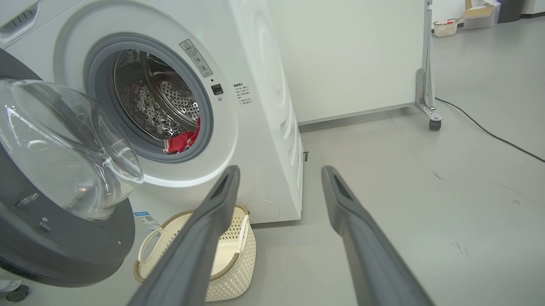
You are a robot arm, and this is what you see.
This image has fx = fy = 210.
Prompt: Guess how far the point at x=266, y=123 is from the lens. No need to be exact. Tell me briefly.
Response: The camera is 0.47 m from the point at x=266, y=123.

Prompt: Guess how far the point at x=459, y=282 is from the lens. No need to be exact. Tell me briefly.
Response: The camera is 0.39 m from the point at x=459, y=282.

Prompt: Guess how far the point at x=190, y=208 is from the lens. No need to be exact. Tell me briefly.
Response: The camera is 0.67 m from the point at x=190, y=208.

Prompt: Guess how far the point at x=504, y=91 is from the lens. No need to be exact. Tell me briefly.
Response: The camera is 0.90 m from the point at x=504, y=91.

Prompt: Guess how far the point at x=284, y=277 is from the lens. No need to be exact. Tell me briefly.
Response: The camera is 0.53 m from the point at x=284, y=277.

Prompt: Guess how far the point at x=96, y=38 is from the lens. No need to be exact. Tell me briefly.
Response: The camera is 0.42 m from the point at x=96, y=38.

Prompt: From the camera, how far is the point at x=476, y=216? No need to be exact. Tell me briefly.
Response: Depth: 0.48 m.

